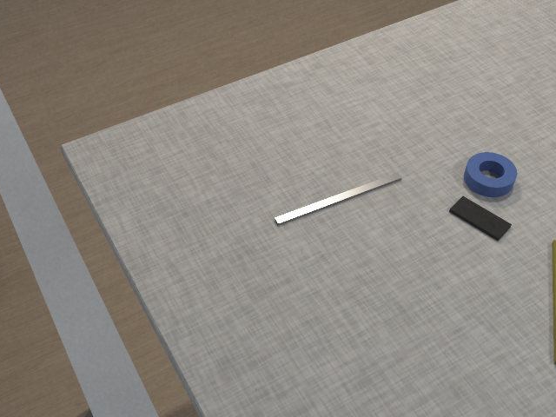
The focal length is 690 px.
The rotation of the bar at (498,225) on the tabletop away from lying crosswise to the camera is 42°.
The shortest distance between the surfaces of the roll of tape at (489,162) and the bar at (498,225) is 0.8 inches.
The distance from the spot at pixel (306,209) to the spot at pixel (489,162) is 10.0 inches.
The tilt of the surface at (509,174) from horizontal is 1°.
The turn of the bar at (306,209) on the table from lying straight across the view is 26°.
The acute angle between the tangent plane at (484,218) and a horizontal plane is 0°.
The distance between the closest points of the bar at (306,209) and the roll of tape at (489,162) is 3.2 inches.
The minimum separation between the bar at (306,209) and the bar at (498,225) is 3.0 inches.
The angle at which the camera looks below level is 49°.
